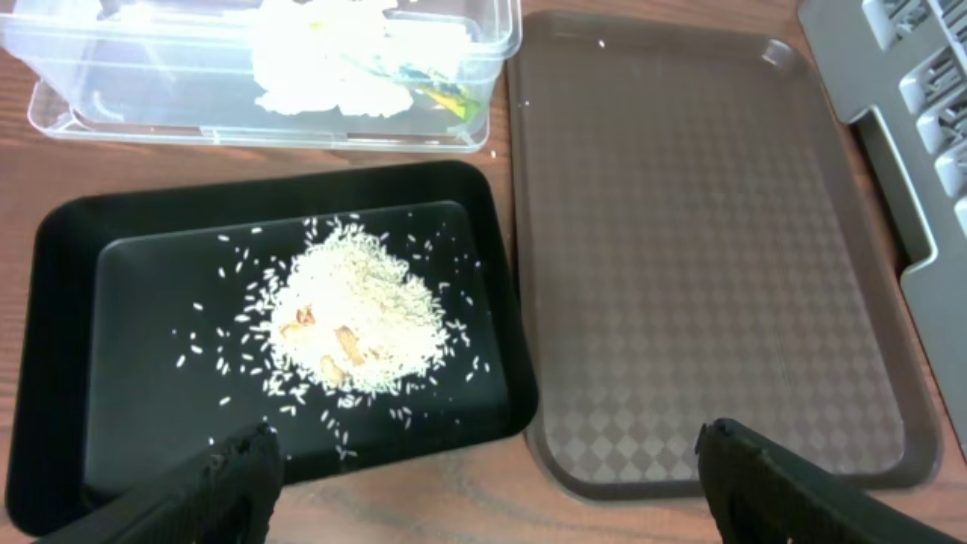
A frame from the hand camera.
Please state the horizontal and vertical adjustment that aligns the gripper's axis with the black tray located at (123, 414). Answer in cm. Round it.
Move 21 cm left and 13 cm down.
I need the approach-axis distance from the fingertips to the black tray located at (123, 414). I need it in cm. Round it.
About 15 cm, forward only.
